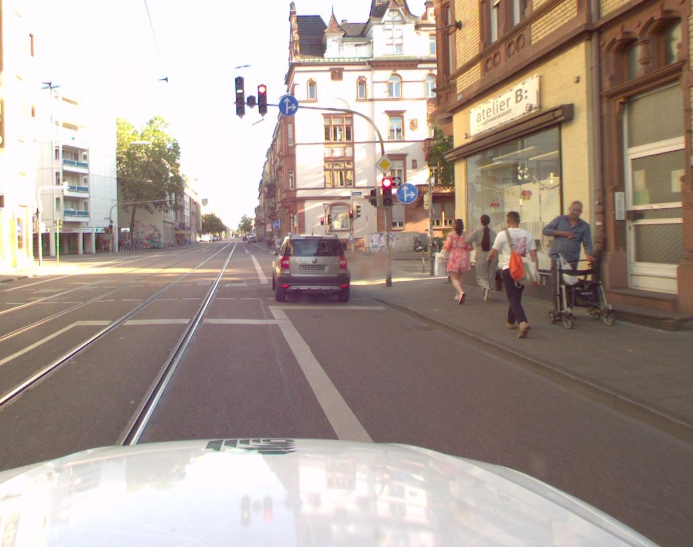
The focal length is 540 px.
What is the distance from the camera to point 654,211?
9093mm

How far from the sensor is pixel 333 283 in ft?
41.3

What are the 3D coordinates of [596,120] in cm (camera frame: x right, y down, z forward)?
(392, -249, 955)

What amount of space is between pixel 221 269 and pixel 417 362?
19.3m

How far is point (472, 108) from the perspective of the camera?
1370cm

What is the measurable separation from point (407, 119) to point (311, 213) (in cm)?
1195

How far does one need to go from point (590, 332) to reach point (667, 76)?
3.66m

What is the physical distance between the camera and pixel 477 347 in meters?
8.24

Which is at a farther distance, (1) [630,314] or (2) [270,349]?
(1) [630,314]

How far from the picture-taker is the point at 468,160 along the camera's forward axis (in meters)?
14.0

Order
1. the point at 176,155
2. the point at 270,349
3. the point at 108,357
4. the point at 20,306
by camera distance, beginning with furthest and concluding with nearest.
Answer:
the point at 176,155
the point at 20,306
the point at 270,349
the point at 108,357

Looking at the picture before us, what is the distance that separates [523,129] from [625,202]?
8.25 ft

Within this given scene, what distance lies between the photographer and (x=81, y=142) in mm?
55508

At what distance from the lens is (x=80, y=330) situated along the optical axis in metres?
8.82

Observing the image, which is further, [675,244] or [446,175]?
[446,175]

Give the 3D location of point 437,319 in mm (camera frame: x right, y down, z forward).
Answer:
(1462, 777, 9963)

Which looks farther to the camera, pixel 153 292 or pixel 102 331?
pixel 153 292

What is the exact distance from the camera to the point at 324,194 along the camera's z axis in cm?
4865

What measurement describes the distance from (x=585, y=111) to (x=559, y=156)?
92 cm

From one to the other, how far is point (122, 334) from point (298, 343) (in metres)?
3.00

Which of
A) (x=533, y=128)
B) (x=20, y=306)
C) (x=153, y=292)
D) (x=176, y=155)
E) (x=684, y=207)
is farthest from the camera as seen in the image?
(x=176, y=155)

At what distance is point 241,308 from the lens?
11673mm

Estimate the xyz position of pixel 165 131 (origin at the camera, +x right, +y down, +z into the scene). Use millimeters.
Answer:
(-25867, -19787, 71591)
